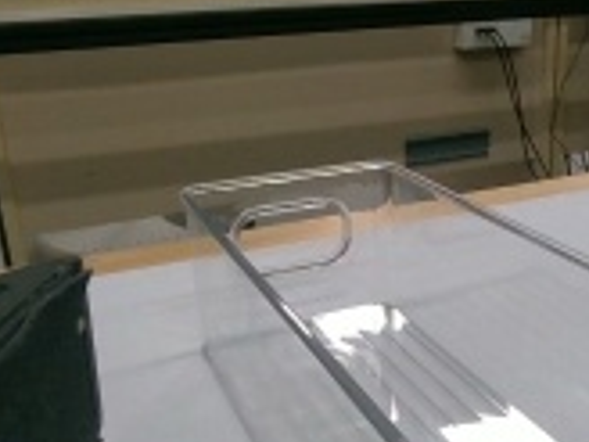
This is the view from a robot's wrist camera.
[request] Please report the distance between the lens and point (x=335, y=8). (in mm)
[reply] Point (x=335, y=8) has a depth from the camera of 1199 mm.
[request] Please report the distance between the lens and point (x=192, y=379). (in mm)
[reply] Point (x=192, y=379) has a depth from the camera of 332 mm.
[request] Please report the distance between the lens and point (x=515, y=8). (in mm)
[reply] Point (x=515, y=8) has a depth from the camera of 1286 mm.
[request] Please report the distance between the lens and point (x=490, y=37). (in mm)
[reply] Point (x=490, y=37) has a depth from the camera of 1614 mm.
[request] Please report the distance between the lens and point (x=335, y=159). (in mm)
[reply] Point (x=335, y=159) has a depth from the camera of 1634 mm.
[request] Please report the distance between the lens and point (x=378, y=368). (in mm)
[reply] Point (x=378, y=368) has a depth from the camera of 318 mm.
